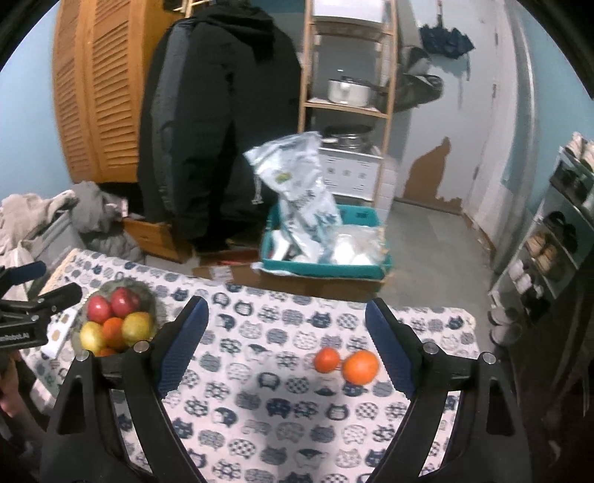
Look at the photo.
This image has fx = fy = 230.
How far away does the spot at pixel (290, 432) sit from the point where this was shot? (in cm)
26.2 cm
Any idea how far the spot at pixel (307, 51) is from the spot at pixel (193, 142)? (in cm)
46.7 cm
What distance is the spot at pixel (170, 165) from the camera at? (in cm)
58.3 cm
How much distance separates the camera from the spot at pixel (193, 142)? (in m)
0.526 m
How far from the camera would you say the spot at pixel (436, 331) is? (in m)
0.378 m
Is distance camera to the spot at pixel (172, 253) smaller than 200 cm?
yes
